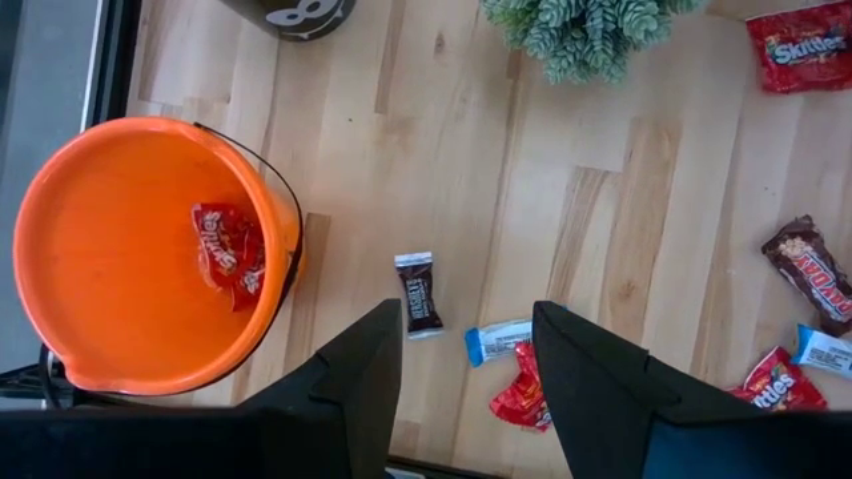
Can the hand, opened 7 centimeters, get around the orange bucket?
Answer:
no
How much distance separates the camera from the red candy at (x=519, y=406)? (Unit: cm)
Answer:
36 centimeters
